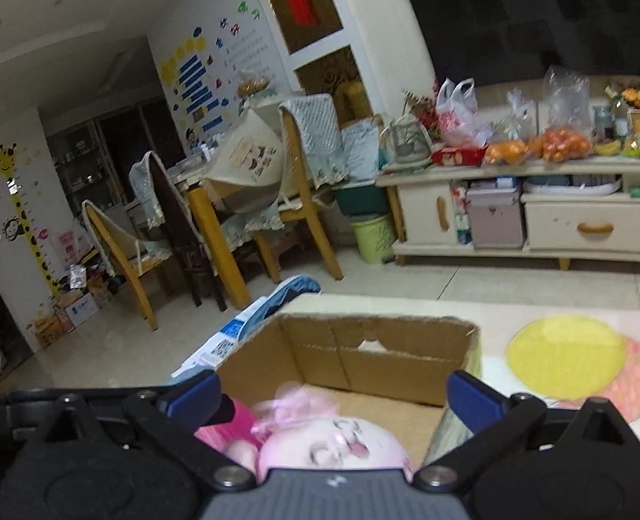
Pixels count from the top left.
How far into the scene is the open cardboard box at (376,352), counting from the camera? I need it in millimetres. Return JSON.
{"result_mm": 283}
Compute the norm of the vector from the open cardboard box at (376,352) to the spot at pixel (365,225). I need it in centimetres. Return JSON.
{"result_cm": 122.4}
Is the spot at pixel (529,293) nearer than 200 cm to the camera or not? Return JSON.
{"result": true}
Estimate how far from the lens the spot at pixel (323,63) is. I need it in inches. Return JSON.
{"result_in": 58.9}
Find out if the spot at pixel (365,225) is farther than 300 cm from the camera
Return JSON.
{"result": false}
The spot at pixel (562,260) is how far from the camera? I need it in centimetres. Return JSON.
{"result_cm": 98.4}
